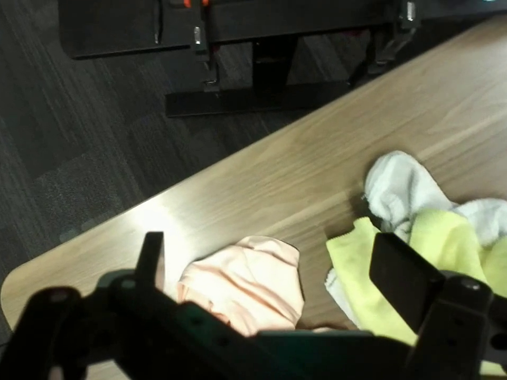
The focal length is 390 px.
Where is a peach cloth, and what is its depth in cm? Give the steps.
Position in the image: (240, 283)
Endpoints: (177, 293), (298, 280)
Apparent span = √((298 - 177)² + (293 - 280)²) = 122 px
Physical span ≈ 15.6 cm
Distance from the camera = focal length × physical span / apparent span = 390 × 15.6 / 122 = 49.9 cm
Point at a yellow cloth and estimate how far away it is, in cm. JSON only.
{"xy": [444, 240], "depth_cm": 43.4}
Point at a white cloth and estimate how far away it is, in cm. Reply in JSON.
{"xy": [402, 191], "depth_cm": 46.7}
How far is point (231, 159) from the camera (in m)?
0.516
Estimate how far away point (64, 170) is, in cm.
130.7
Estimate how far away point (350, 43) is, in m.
1.174
